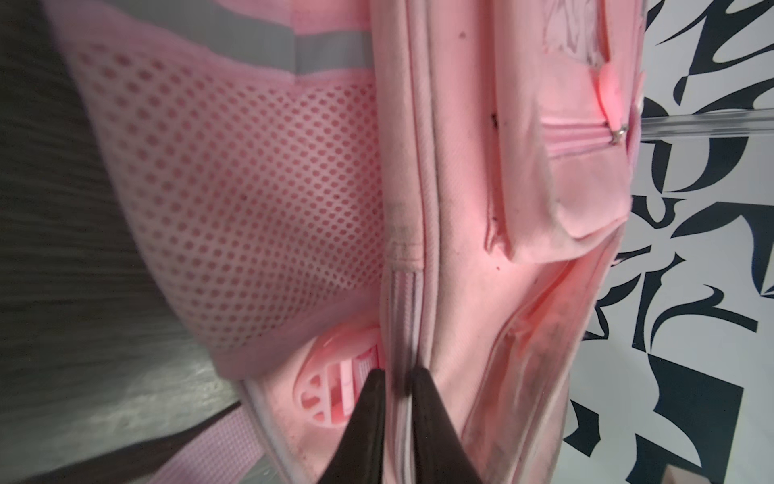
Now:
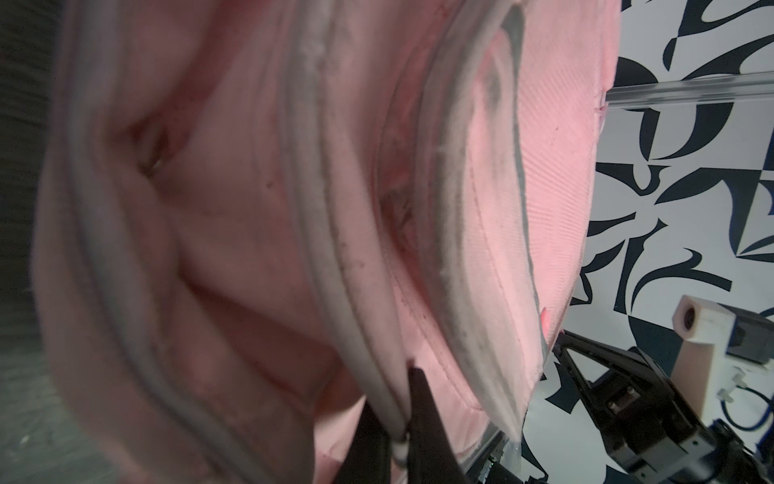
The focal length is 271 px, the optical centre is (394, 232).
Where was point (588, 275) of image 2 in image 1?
[603, 309]
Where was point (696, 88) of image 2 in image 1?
[708, 122]
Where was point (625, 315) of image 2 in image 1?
[645, 352]
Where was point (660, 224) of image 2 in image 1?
[678, 258]
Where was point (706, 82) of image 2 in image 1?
[719, 117]
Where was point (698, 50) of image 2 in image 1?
[708, 87]
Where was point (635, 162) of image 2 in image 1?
[649, 194]
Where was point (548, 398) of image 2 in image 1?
[566, 439]
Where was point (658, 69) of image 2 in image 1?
[669, 104]
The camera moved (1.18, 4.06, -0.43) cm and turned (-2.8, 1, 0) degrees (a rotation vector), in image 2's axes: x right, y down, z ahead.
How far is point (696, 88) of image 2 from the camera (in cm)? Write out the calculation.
In image 1: (708, 122)
Lens distortion: small, but non-square pixels can throw off triangulation
Depth by eye ~ 57.2 cm
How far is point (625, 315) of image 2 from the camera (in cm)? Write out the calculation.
In image 1: (645, 352)
Lens distortion: small, but non-square pixels can throw off triangulation
Depth by eye ~ 62.0 cm
